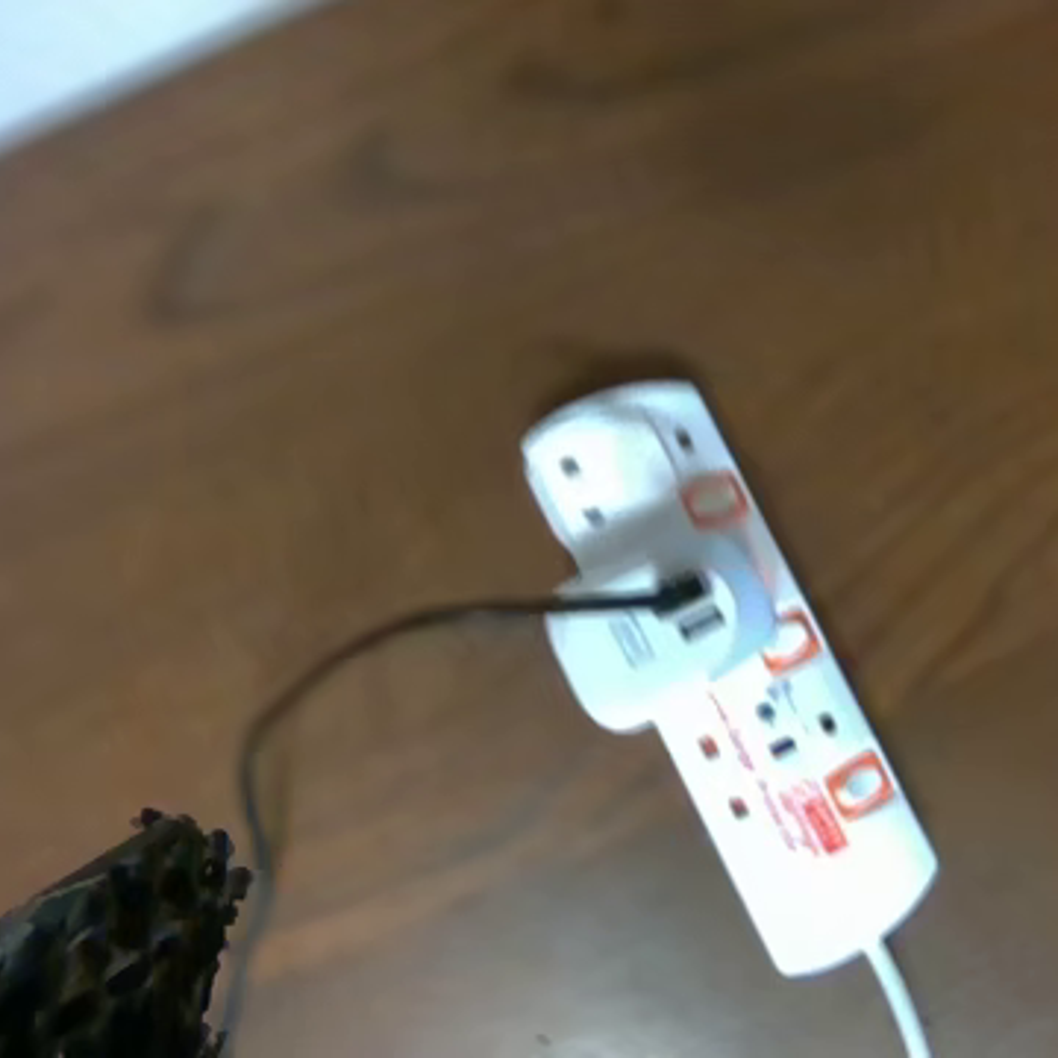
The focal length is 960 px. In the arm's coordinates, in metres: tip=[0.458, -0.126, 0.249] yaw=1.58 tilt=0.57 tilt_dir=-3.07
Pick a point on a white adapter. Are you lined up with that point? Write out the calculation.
White adapter: at (718, 674)
Going straight down, the gripper lands at: (690, 723)
Gap right in the image ≈ 0.009 m
Gap up in the image ≈ 0.017 m
Image right, in the arm's axes = (cos(yaw), sin(yaw)) = (cos(1.58), sin(1.58)) = (-0.009, 1.000)
Image up, in the arm's axes = (-sin(yaw), cos(yaw)) = (-1.000, -0.009)
Move = gap right * image right + gap up * image up = 0.009 * (-0.009, 1.000) + 0.017 * (-1.000, -0.009) = (-0.017, 0.009) m
New position = tip + move = (0.458, -0.126) + (-0.017, 0.009) = (0.441, -0.117) m
Length of the move = sqrt((-0.017)^2 + 0.009^2) = 0.019 m
Lined up (within 0.02 m)? 0.019 < 0.02, so yes
